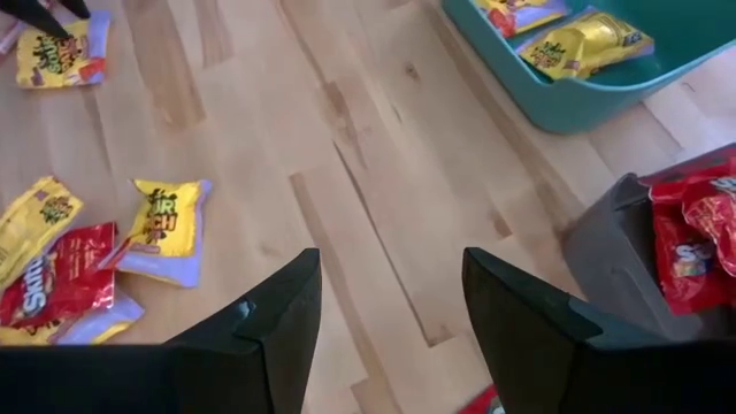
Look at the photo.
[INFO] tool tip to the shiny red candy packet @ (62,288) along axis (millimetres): 115
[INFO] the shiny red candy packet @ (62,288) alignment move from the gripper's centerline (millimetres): left by 213, down by 83
